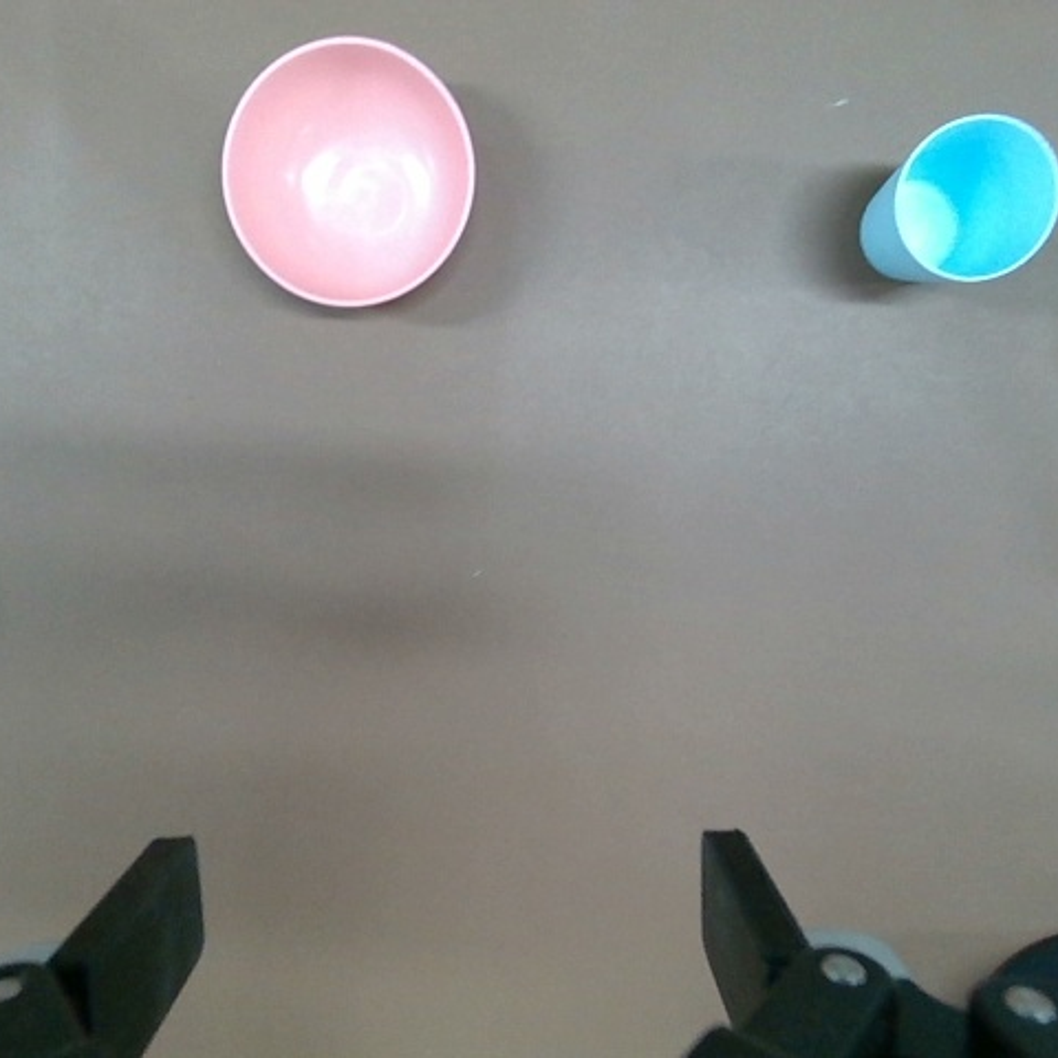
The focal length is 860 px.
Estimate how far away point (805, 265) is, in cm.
48.6
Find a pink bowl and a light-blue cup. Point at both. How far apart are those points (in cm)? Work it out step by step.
Pink bowl: at (351, 159), depth ≈ 48.2 cm
Light-blue cup: at (973, 203), depth ≈ 45.7 cm
Offset across the image ≈ 34.2 cm
Depth offset = 48.2 - 45.7 = 2.5 cm
Straight-line distance = √(offset across the image² + depth offset²) = √(34.2² + 2.5²) = 34.3 cm
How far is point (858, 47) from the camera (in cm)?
46.4
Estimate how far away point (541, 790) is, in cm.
55.1
